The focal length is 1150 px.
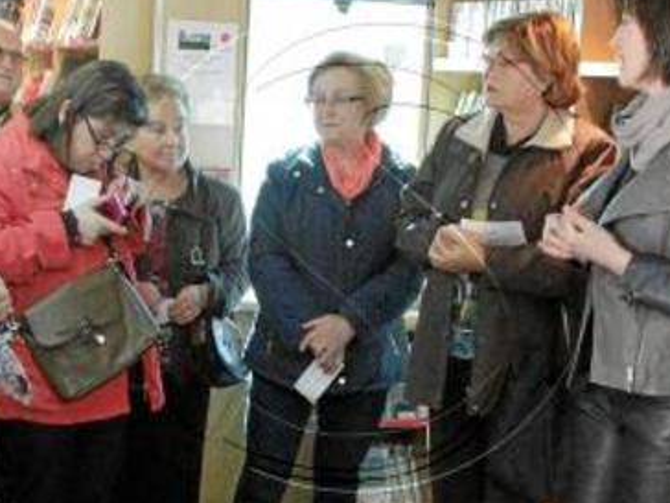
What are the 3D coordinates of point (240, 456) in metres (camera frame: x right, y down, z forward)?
(-0.19, 0.40, 2.28)

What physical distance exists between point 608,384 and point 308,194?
1.99ft

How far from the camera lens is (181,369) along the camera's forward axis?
2.24 meters

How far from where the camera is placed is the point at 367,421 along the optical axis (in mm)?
2152

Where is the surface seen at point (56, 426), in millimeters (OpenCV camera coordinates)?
(-488, 306, 2015)

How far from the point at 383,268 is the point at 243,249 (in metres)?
0.29

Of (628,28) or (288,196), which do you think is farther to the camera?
(288,196)

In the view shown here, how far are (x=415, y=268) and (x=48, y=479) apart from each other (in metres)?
0.75

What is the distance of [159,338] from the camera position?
2137 millimetres

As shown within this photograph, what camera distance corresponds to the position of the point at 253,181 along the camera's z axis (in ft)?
6.72

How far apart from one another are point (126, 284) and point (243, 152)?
31 cm

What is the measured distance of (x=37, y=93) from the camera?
2.01 metres

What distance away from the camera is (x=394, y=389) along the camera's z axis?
210 cm

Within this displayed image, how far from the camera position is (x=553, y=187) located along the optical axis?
1.85 meters

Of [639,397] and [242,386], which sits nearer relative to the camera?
[639,397]

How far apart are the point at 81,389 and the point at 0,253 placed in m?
0.28

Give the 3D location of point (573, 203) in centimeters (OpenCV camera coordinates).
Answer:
(37, -8, 182)

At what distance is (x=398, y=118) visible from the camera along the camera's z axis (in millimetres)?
1940

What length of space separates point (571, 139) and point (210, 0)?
67 cm

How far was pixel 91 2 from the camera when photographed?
2.18m

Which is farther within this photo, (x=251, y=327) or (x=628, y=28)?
(x=251, y=327)
